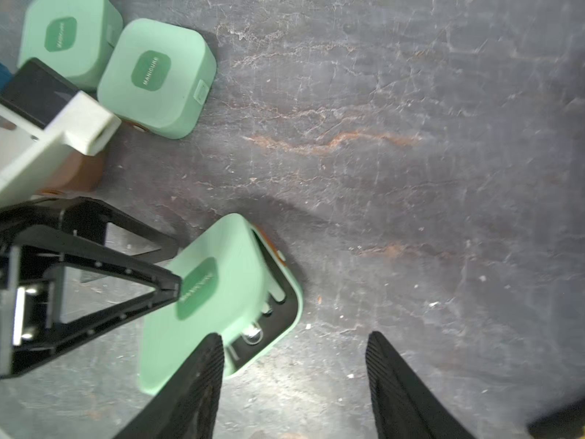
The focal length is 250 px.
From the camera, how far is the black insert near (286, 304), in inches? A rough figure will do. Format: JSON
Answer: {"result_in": 9}
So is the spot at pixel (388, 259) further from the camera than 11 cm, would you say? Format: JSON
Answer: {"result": true}
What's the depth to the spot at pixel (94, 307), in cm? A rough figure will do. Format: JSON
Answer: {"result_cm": 26}
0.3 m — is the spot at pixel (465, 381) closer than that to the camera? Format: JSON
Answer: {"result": true}
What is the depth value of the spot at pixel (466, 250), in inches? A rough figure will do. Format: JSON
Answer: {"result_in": 9}
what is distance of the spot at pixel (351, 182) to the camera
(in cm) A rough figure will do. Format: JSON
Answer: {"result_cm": 24}
